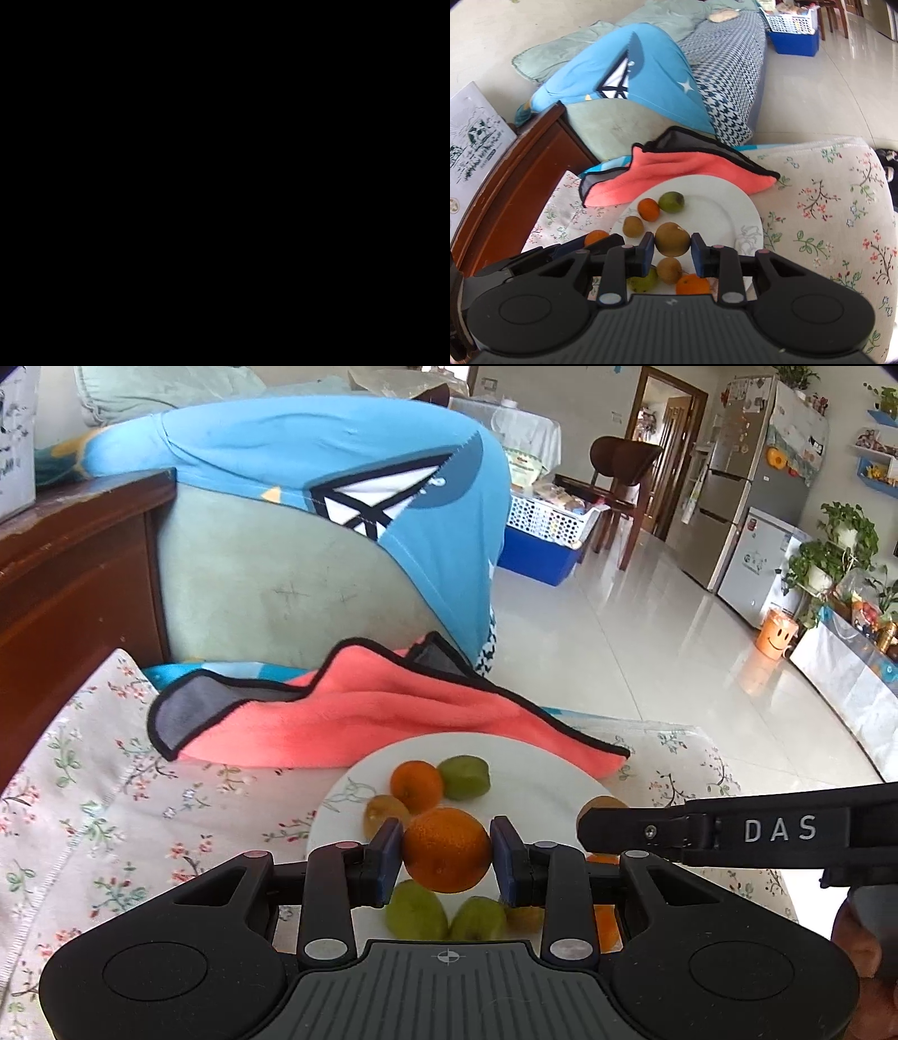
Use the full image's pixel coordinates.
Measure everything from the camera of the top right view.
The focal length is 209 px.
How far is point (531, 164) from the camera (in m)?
0.369
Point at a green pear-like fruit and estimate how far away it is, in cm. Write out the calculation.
Pixel: (672, 202)
Edges: (657, 202), (684, 202)
Size in pixels = 684 − 657 = 27 px
Physical size ≈ 3.5 cm
Distance = focal length × physical size ÷ size in pixels = 209 × 3.5 ÷ 27 = 27.1 cm
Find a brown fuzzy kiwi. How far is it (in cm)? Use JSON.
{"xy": [673, 239], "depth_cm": 13.1}
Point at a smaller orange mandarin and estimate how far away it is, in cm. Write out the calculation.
Pixel: (648, 209)
Edges: (641, 199), (655, 220)
Size in pixels = √((655 − 641)² + (220 − 199)²) = 25 px
Physical size ≈ 3.3 cm
Distance = focal length × physical size ÷ size in pixels = 209 × 3.3 ÷ 25 = 27.6 cm
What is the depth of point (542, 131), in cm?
37.1
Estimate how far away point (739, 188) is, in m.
0.249
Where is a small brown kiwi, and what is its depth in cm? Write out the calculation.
Pixel: (634, 227)
Edges: (622, 226), (644, 227)
Size in pixels = √((644 − 622)² + (227 − 226)²) = 22 px
Physical size ≈ 2.9 cm
Distance = focal length × physical size ÷ size in pixels = 209 × 2.9 ÷ 22 = 27.6 cm
